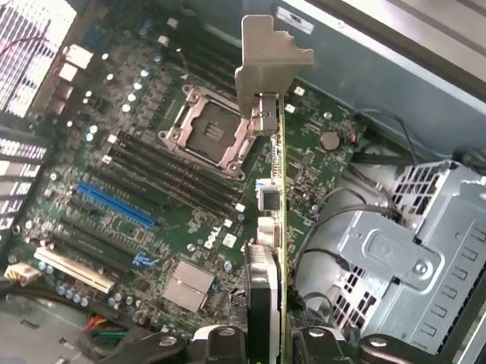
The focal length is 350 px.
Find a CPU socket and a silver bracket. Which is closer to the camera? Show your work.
CPU socket: pixel (210, 134), depth ≈ 37.2 cm
Silver bracket: pixel (375, 244), depth ≈ 30.4 cm
Comparison: 30.4 < 37.2
Closer to the camera: silver bracket
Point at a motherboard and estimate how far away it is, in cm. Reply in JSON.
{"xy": [137, 227], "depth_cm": 37.7}
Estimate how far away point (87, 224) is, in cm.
37.5
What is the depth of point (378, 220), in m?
0.303
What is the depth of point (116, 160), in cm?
36.6
